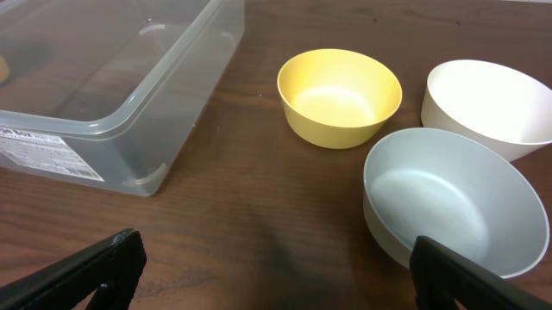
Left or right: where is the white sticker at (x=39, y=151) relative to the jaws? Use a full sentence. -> Aligning the TCP with the white sticker at (x=39, y=151) requires a shift to the left.
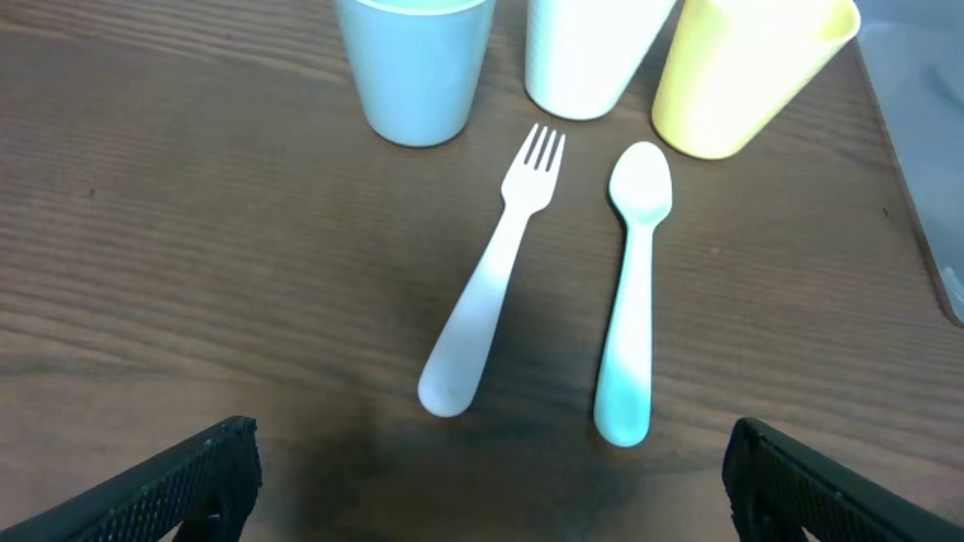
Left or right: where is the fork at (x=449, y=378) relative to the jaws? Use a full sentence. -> Aligning the TCP with the fork at (x=449, y=378) requires a shift to the left.
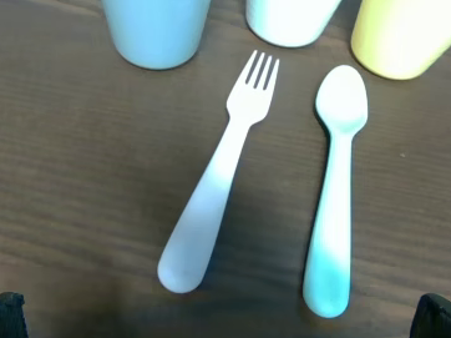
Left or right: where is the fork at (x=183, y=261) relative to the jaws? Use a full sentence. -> Aligning the TCP with the fork at (x=183, y=261) requires a shift to the left.
